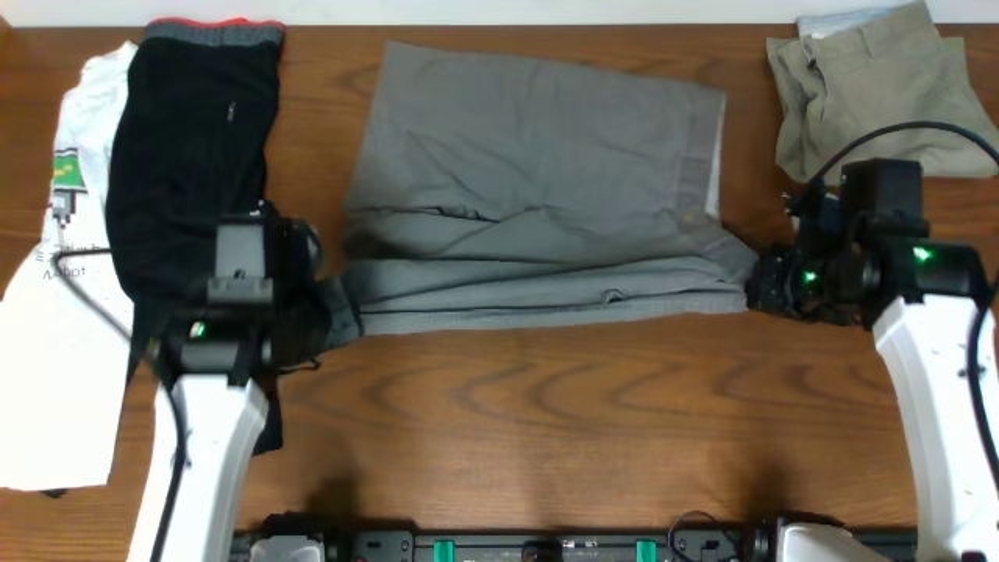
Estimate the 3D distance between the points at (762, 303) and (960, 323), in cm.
20.6
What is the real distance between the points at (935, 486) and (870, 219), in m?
0.220
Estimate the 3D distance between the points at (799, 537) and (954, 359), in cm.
25.7
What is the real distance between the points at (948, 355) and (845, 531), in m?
0.286
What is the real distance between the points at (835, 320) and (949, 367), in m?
0.232
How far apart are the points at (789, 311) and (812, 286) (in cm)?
4.7
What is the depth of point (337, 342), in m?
0.678
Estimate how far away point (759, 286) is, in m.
0.683
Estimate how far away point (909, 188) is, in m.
0.572
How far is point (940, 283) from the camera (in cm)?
49.9
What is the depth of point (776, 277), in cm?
68.2
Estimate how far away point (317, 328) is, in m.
0.653
